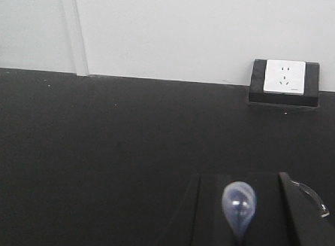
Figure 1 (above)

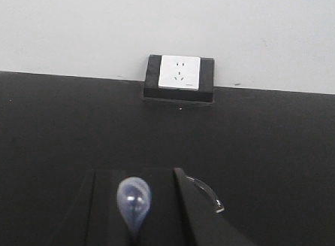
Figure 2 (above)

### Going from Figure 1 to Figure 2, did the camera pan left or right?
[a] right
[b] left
[a]

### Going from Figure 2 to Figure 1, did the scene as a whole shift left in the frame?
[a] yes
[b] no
[b]

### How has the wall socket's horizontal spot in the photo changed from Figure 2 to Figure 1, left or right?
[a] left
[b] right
[b]

